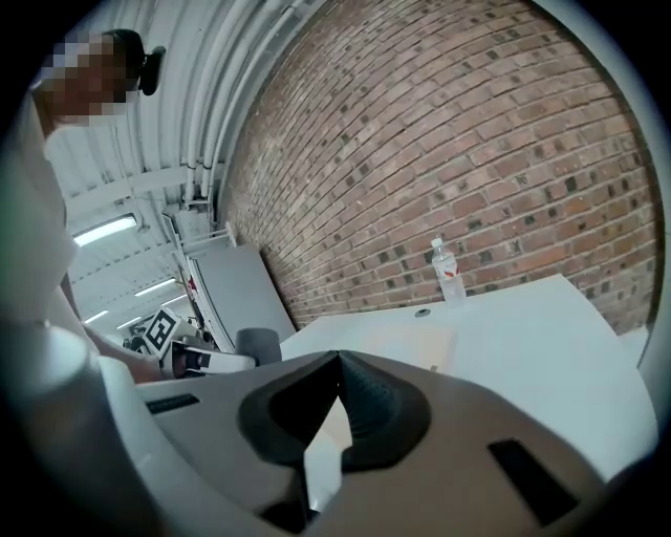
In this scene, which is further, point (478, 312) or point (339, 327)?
point (339, 327)

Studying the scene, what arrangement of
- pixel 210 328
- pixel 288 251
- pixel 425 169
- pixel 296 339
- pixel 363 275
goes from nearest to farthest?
1. pixel 425 169
2. pixel 363 275
3. pixel 296 339
4. pixel 288 251
5. pixel 210 328

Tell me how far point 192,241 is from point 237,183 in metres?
0.843

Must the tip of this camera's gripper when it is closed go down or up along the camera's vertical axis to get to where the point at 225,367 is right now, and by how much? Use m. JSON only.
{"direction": "down", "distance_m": 0.074}

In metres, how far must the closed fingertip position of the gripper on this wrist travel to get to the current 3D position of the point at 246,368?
0.155

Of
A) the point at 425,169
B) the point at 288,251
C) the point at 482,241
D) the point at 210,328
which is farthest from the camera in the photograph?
the point at 210,328

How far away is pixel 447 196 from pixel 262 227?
1.295m

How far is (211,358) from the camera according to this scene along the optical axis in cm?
16.4

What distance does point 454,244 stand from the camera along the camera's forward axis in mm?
456

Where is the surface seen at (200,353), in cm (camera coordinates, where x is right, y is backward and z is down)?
(-18.6, -16.1, 11.1)

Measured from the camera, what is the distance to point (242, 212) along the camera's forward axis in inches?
57.01

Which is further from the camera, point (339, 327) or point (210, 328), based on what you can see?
point (210, 328)

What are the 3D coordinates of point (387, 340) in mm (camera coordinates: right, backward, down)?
(160, -478, 220)

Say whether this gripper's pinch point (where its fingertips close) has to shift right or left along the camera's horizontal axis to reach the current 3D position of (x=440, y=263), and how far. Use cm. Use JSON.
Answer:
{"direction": "right", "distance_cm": 31.4}

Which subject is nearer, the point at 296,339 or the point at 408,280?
the point at 408,280

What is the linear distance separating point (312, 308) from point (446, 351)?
36.85 inches

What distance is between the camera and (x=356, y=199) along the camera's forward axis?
63.3cm

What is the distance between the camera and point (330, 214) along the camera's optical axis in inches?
29.46

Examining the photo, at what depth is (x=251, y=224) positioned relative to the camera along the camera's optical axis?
4.577 feet

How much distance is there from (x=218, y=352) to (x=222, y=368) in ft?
0.073

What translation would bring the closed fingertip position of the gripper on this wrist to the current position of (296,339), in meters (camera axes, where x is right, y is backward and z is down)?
(-0.232, -0.747, 0.331)

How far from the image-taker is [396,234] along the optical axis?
0.579 metres

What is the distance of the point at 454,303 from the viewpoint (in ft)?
1.420

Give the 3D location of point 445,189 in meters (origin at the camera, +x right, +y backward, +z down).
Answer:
(0.344, -0.418, -0.267)

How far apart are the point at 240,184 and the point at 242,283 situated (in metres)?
1.014

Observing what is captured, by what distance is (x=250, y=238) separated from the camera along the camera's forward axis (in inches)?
59.28

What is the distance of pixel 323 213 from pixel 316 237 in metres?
0.148
